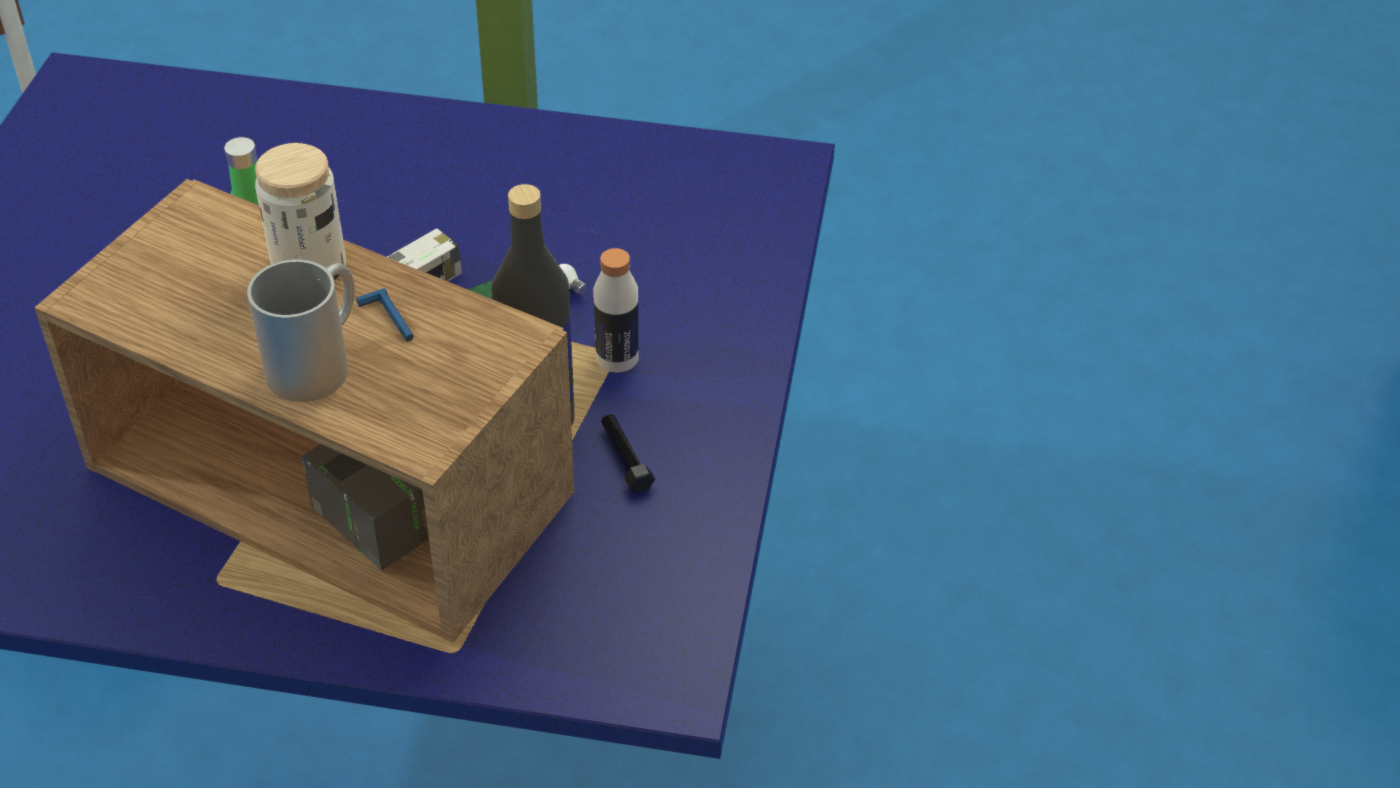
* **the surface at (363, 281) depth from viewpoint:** 5.8 ft
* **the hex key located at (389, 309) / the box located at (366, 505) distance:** 0.6 ft
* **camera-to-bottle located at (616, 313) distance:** 6.4 ft
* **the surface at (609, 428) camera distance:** 6.3 ft
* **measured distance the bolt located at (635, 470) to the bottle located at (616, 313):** 0.6 ft
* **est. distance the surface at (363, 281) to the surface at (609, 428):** 1.0 ft
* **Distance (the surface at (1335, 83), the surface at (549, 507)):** 8.9 ft
